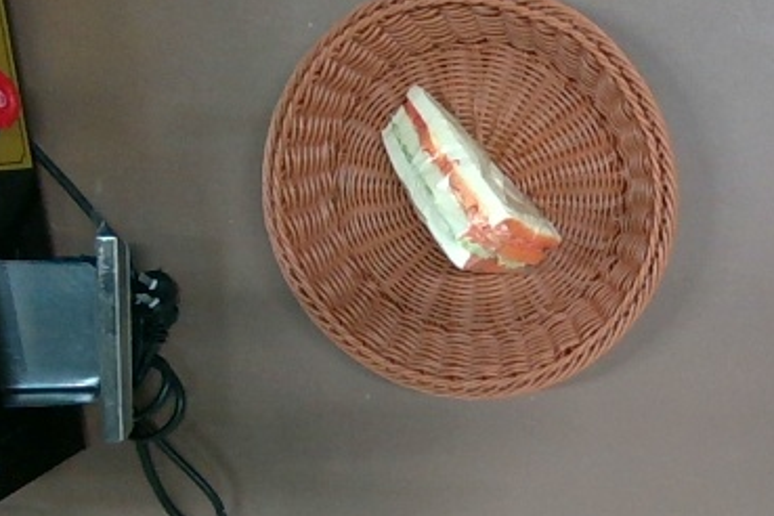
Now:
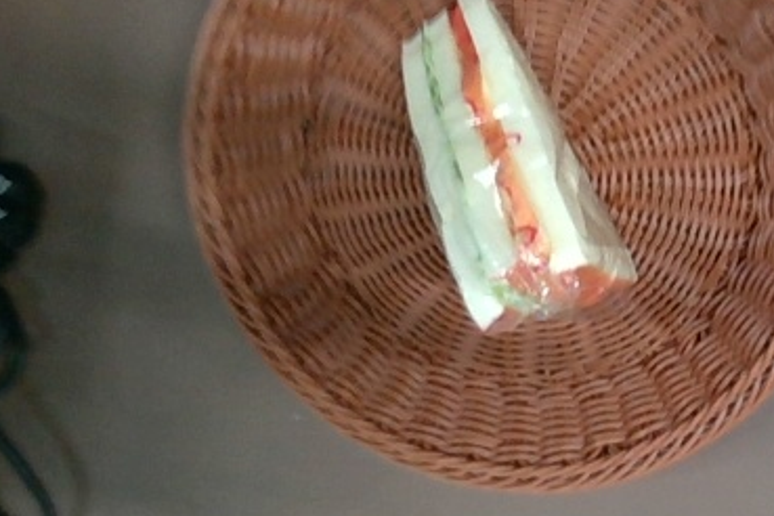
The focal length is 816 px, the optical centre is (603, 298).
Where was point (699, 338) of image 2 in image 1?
[611, 267]
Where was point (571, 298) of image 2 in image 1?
[508, 242]
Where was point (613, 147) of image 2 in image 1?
[523, 160]
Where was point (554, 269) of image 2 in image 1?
[493, 223]
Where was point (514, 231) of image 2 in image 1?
[466, 210]
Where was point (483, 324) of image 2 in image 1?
[460, 265]
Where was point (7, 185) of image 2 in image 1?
[155, 283]
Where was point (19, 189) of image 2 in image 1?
[165, 285]
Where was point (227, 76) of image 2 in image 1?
[283, 176]
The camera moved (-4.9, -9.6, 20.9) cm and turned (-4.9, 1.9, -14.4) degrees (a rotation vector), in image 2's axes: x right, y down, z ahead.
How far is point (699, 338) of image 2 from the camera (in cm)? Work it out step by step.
Same point in image 1: (611, 267)
Lens distortion: small
With the camera's turn undone = (611, 267) rotated by (4.9, -1.9, 14.4) degrees = (600, 197)
Disparity in y = 197 − 338 = -141 px
Pixels from centre = 197 − 298 = -101 px
Depth = (focal length × move down − pixels from centre × move ahead) ÷ disparity = (816 × (-9.6) − (-101) × 20.9) ÷ (-141) = (-7833.6 − (-2110.9)) ÷ (-141) = -5722.7 ÷ (-141) = 40.6 cm
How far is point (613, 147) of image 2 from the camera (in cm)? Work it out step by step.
Same point in image 1: (523, 160)
Lens distortion: small
With the camera's turn undone = (523, 160) rotated by (4.9, -1.9, 14.4) degrees = (541, 68)
Disparity in y = 68 − 147 = -79 px
Pixels from centre = 68 − 298 = -230 px
Depth = (focal length × move down − pixels from centre × move ahead) ÷ disparity = (816 × (-9.6) − (-230) × 20.9) ÷ (-79) = (-7833.6 − (-4807)) ÷ (-79) = -3026.6 ÷ (-79) = 38.3 cm
